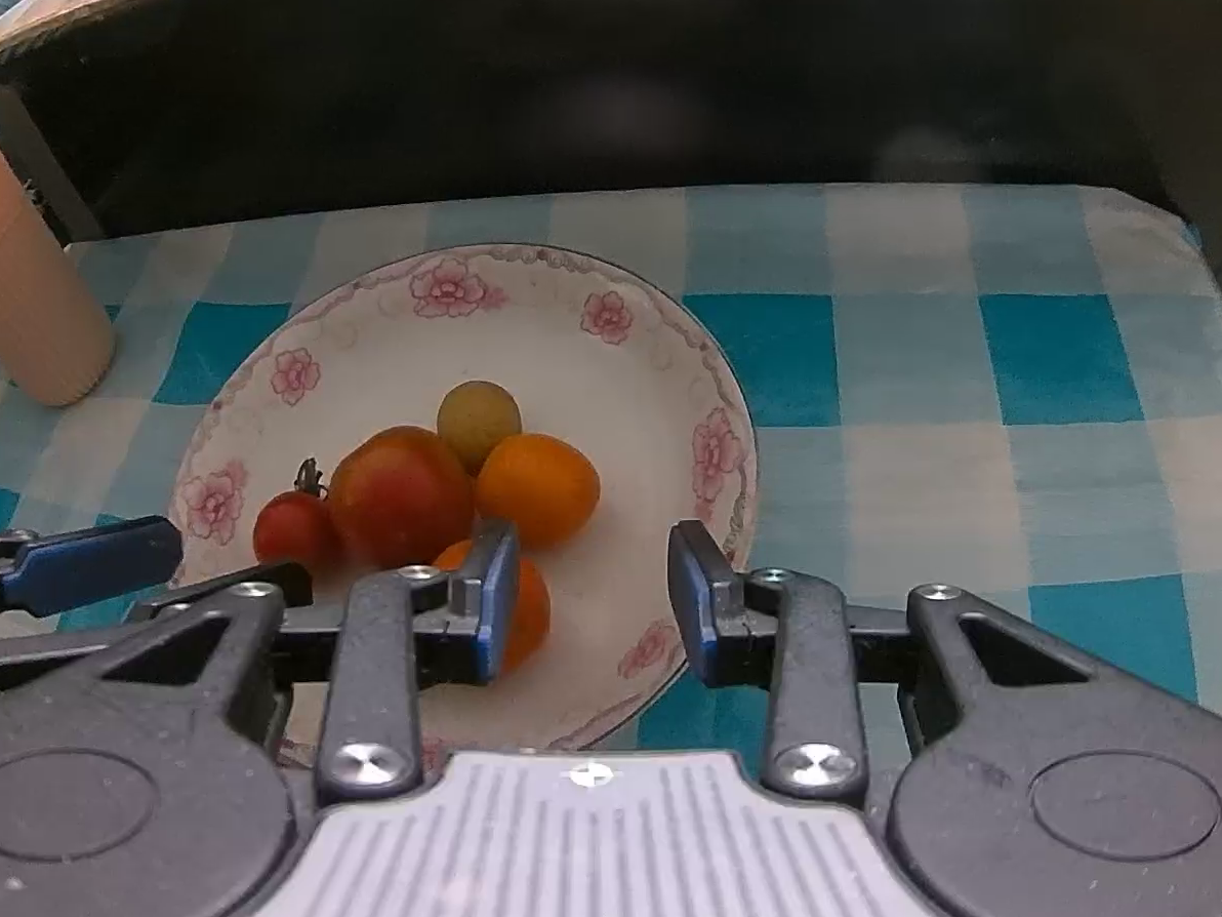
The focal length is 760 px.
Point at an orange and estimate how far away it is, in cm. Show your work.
Pixel: (536, 483)
Edges: (490, 453), (584, 523)
Size in pixels = sqrt((584 - 490)**2 + (523 - 453)**2) = 117 px
True size ~ 3.3 cm
Depth = focal length * true size / size in pixels = 760 * 3.3 / 117 = 21.4 cm
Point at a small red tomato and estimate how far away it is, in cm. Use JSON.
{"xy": [291, 525], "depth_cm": 21.5}
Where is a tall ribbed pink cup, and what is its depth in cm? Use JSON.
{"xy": [1, 234], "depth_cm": 23.9}
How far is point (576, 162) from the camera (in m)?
0.31
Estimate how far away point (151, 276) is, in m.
0.35
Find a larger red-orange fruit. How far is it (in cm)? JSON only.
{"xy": [400, 497], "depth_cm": 20.3}
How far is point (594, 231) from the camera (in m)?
0.31
